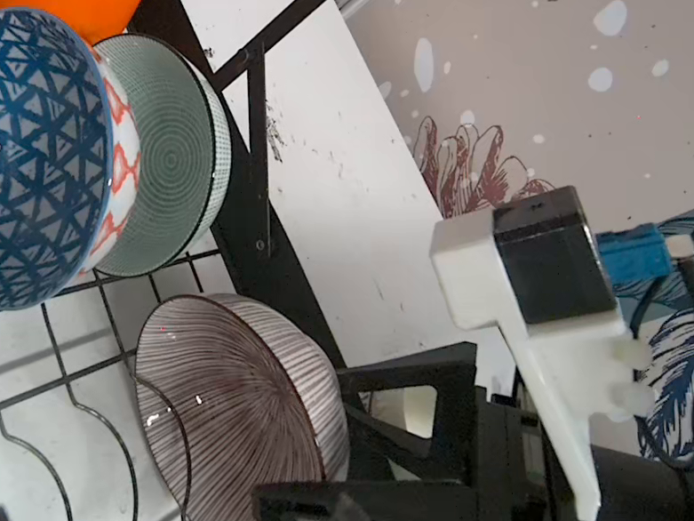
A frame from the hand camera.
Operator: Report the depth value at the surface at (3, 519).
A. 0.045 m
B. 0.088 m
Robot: B
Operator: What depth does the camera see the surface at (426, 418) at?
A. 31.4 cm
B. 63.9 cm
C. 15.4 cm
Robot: A
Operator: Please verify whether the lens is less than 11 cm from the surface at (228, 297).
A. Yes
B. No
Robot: B
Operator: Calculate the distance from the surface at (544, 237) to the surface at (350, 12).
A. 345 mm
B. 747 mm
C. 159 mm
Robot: B
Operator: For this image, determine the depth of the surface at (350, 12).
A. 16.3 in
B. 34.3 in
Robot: B
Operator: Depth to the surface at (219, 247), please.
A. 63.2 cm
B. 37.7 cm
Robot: B
